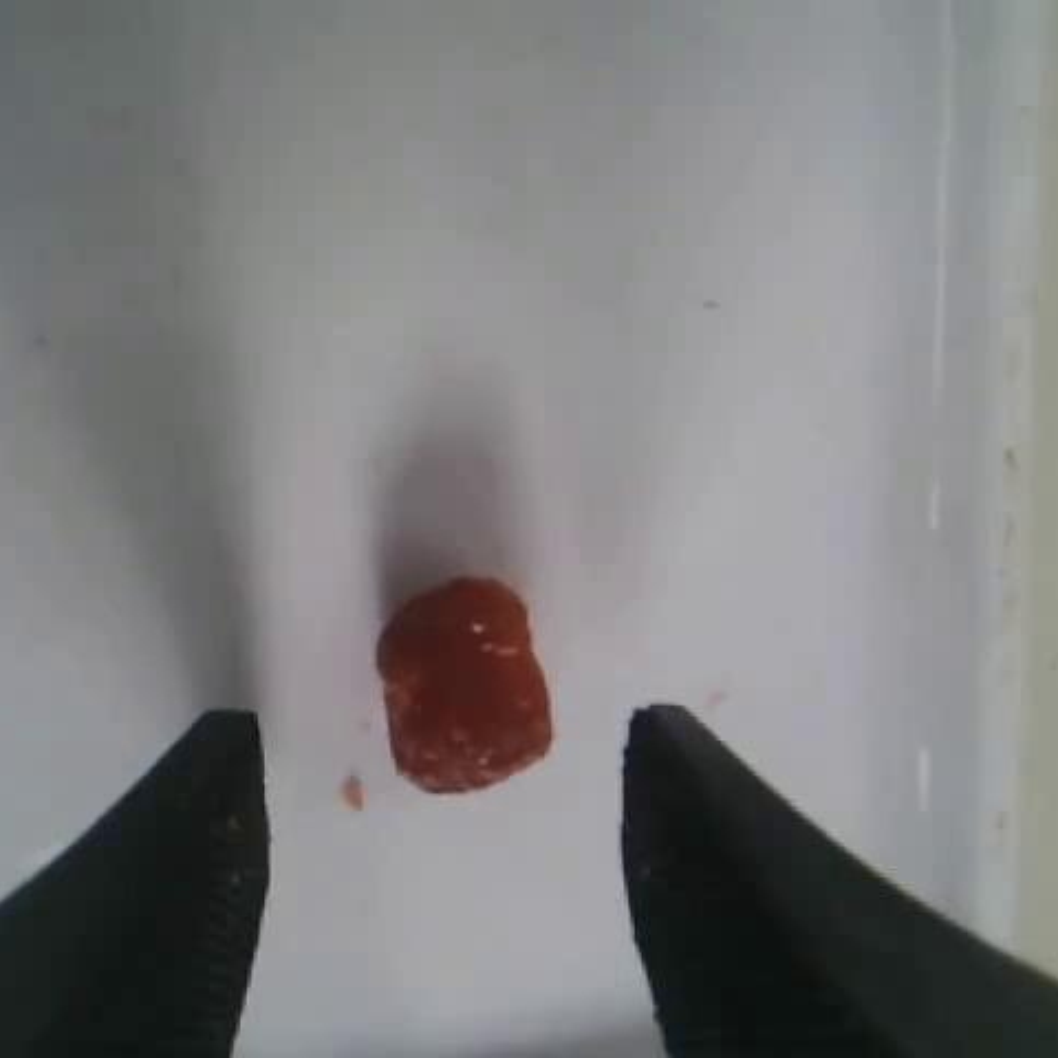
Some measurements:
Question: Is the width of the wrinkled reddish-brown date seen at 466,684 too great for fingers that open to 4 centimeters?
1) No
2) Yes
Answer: 1)

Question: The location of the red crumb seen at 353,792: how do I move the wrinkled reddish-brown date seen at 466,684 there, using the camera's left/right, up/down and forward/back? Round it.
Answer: Left 1 centimeter / down 2 centimeters / forward 2 centimeters

